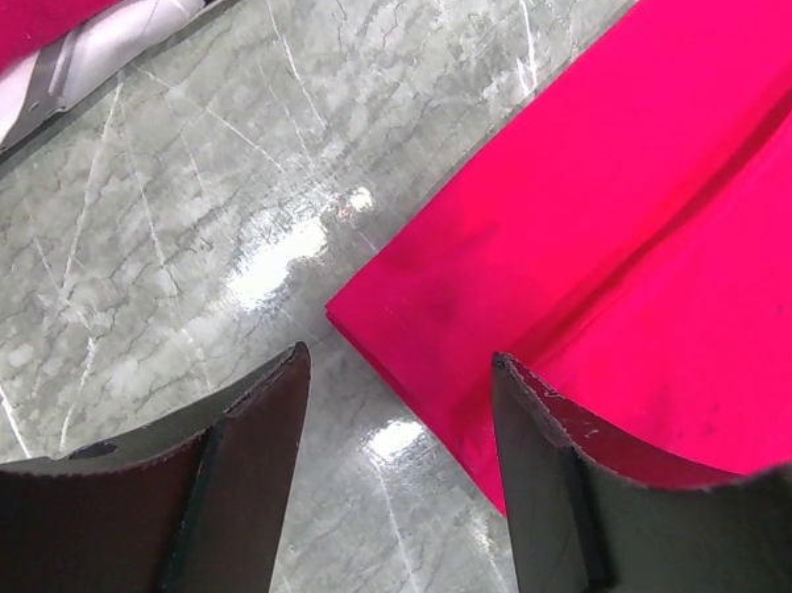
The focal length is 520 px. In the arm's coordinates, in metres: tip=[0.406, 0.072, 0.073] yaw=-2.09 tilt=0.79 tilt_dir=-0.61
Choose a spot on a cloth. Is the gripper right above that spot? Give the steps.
Cloth: at (48, 81)
Going straight down, the gripper lands at: (392, 332)
Error right in the picture ~ -0.112 m
Error up in the picture ~ 0.086 m
Picture right, in the arm's axes = (cos(yaw), sin(yaw)) = (cos(-2.09), sin(-2.09)) = (-0.496, -0.868)
Picture up, in the arm's axes = (-sin(yaw), cos(yaw)) = (0.868, -0.496)
Move = error right * picture right + error up * picture up = -0.112 * (-0.496, -0.868) + 0.086 * (0.868, -0.496) = (0.130, 0.055) m
Target = tip + move = (0.406, 0.072) + (0.130, 0.055) = (0.536, 0.127) m
Length of the move = sqrt(0.130**2 + 0.055**2) = 0.141 m
Lined up (within 0.02 m)? 0.141 >= 0.02, so no
